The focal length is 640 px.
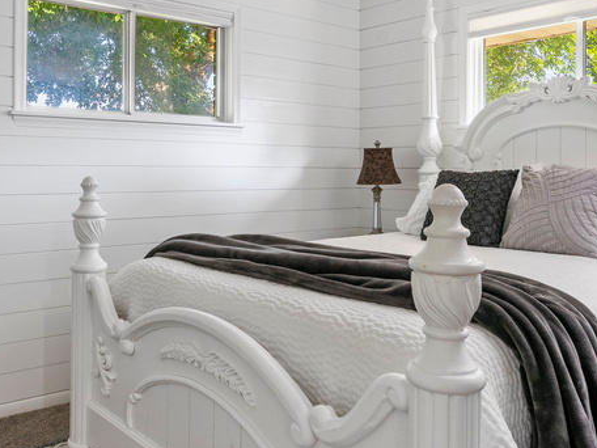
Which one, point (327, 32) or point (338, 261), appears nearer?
point (338, 261)

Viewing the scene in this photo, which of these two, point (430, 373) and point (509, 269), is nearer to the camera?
point (430, 373)

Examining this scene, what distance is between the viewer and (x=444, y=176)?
3.58m

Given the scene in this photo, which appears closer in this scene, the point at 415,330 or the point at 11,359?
the point at 415,330

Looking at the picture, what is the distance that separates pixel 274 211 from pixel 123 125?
1.18 meters

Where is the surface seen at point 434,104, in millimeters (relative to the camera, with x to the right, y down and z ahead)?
(829, -753, 3945)

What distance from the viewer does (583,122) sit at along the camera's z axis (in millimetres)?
3316

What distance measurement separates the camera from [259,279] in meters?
2.01

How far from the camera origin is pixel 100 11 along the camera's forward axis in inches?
129

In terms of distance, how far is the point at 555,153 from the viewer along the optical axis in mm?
3420

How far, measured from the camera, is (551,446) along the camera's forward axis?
1458mm

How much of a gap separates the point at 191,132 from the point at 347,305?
2179 mm

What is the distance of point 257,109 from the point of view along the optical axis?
3923 mm

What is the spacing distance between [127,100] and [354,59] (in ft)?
5.92

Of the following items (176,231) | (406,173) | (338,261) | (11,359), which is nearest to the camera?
(338,261)

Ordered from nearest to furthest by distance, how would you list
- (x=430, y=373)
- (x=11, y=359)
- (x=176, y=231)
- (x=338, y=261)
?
(x=430, y=373) < (x=338, y=261) < (x=11, y=359) < (x=176, y=231)

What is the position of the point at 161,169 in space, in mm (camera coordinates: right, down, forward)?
(-766, -309, 3484)

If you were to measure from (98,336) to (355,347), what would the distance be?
1.24 meters

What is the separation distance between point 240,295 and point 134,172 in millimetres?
1710

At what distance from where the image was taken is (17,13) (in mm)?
2859

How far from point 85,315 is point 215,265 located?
61 cm

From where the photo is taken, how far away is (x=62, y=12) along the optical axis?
10.3ft

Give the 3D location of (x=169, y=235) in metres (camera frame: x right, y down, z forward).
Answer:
(-0.73, 0.05, 3.55)
